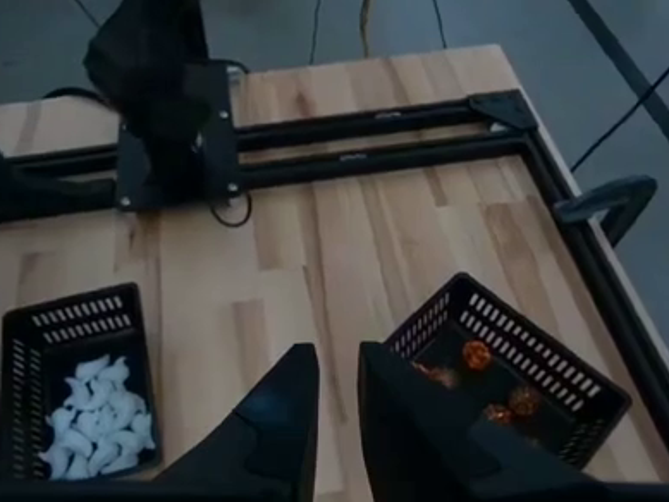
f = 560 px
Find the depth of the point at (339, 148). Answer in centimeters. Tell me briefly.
The point at (339, 148) sits 62.1cm from the camera.

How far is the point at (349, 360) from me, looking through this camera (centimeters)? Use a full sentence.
The camera sees the point at (349, 360) at a depth of 48.3cm.

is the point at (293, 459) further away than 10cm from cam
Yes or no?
No.

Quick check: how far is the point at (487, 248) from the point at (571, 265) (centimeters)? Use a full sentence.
A string stretched from the point at (487, 248) to the point at (571, 265) would measure 7.8cm.

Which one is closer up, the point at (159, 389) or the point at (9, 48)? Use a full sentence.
Of the point at (9, 48) and the point at (159, 389), the one nearer the lens is the point at (159, 389).

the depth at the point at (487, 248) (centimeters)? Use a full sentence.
Along the camera's viewing axis, the point at (487, 248) is 55.8cm out.

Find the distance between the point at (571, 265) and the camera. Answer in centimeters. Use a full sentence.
The range from the camera to the point at (571, 265) is 55.0cm.

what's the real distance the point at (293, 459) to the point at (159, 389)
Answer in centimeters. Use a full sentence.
The direct distance between the point at (293, 459) and the point at (159, 389) works out to 43.0cm.

